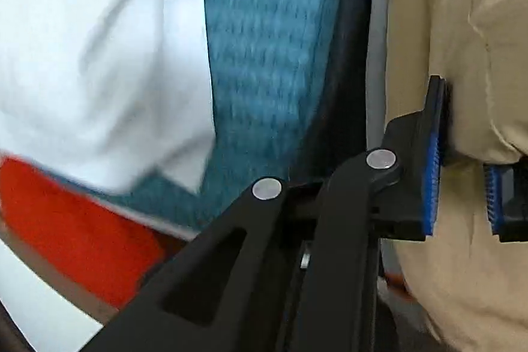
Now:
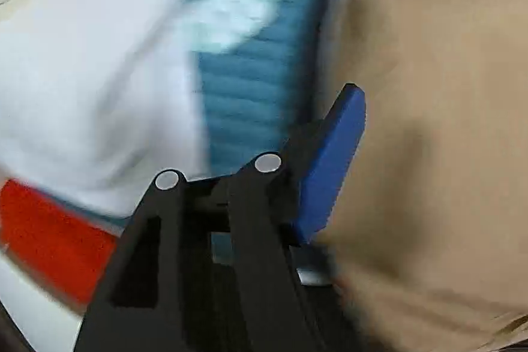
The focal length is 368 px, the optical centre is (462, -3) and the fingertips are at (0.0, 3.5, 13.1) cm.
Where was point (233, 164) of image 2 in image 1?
[251, 122]
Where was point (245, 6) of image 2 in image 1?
out of view
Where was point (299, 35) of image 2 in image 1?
out of view
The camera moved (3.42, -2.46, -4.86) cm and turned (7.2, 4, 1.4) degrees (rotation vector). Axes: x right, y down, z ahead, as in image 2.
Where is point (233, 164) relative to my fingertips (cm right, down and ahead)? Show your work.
Match in image 1: (251, 122)
Lens distortion: too large to triangulate
Estimated depth ≈ 20.1 cm
Right of the camera ≈ -16.1 cm
Down from the camera ≈ 11.7 cm
Offset = (right, down, depth) - fingertips = (-16.1, 11.7, 20.1) - (0.0, 3.5, 13.1) = (-16.1, 8.2, 7.0) cm
Would closing now pinch that exact spot? no
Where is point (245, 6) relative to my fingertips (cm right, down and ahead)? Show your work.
Match in image 1: out of view, so can't triangulate
Estimated depth ≈ 27.9 cm
Right of the camera ≈ -18.9 cm
Down from the camera ≈ 0.8 cm
Offset = (right, down, depth) - fingertips = (-18.9, 0.8, 27.9) - (0.0, 3.5, 13.1) = (-18.9, -2.7, 14.8) cm
Would closing now pinch that exact spot? no
